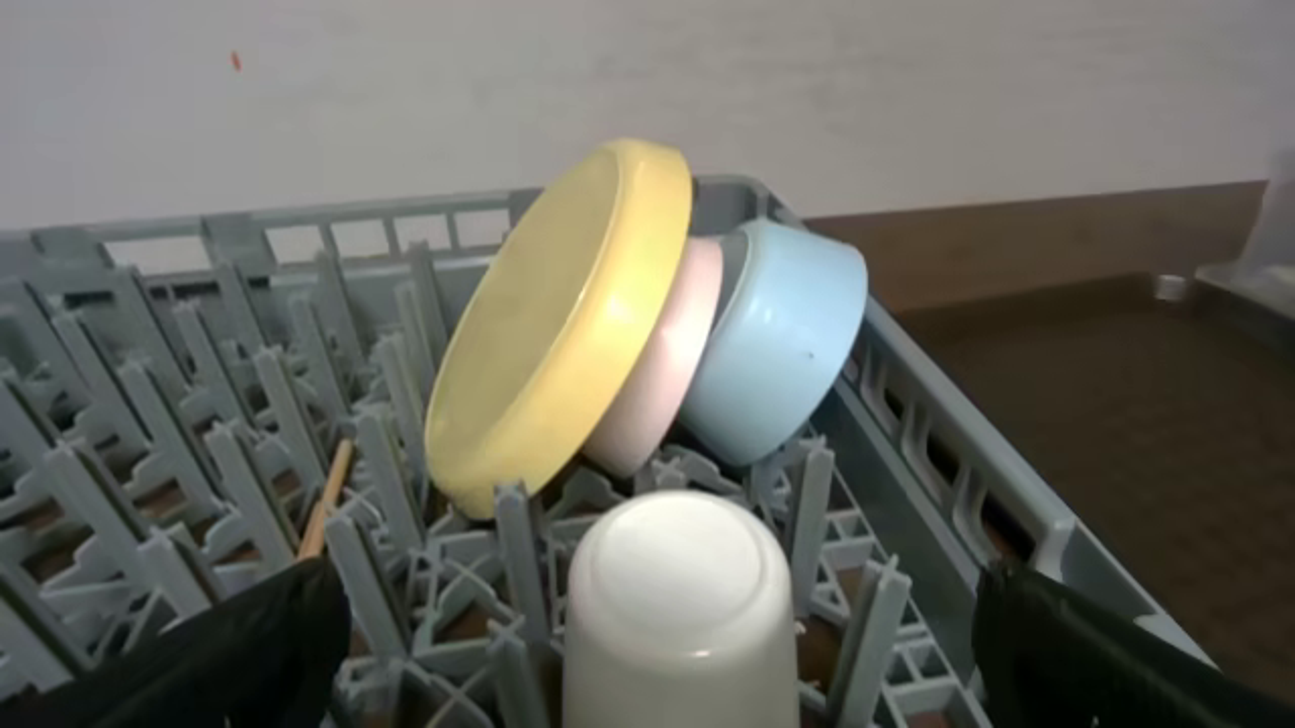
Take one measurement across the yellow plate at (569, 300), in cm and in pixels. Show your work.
True size ≈ 16.1 cm
Opposite edges: (458, 509), (652, 145)
Apparent size = √((652 − 458)² + (509 − 145)²) = 412 px
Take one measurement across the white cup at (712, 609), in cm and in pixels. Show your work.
True size ≈ 5.4 cm
Opposite edges: (569, 609), (790, 609)
Apparent size = 790 − 569 = 221 px
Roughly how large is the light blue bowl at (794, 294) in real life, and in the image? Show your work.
True size ≈ 10.3 cm
Opposite edges: (748, 461), (803, 231)
Apparent size = √((803 − 748)² + (461 − 231)²) = 236 px
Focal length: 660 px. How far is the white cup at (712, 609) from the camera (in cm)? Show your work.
Depth = focal length × true size / apparent size = 660 × 5.4 / 221 = 16.1 cm
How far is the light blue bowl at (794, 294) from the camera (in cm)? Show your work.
Depth = focal length × true size / apparent size = 660 × 10.3 / 236 = 28.8 cm
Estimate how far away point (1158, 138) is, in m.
0.668
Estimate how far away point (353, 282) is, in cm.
42.8
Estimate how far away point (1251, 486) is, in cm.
32.7
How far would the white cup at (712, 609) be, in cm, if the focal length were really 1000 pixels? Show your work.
Depth = focal length × true size / apparent size = 1000 × 5.4 / 221 = 24.4 cm
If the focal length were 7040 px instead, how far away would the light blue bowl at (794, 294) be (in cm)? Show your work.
Depth = focal length × true size / apparent size = 7040 × 10.3 / 236 = 307.3 cm
